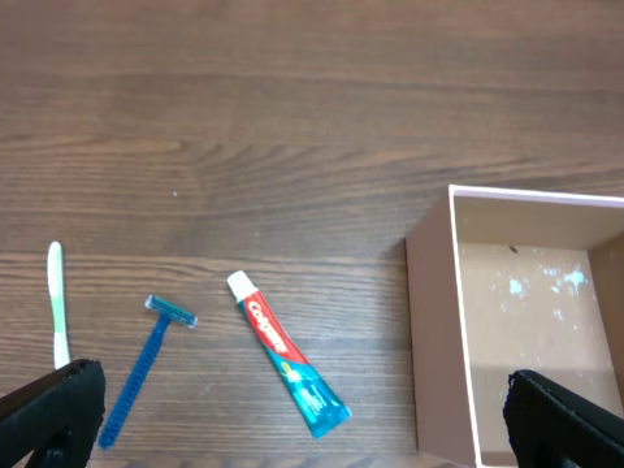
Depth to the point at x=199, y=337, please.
34.6 centimetres
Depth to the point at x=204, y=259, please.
37.1 centimetres
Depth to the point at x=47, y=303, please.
34.2 centimetres
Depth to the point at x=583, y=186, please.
44.6 centimetres
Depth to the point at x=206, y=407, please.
32.7 centimetres
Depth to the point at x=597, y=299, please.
39.7 centimetres
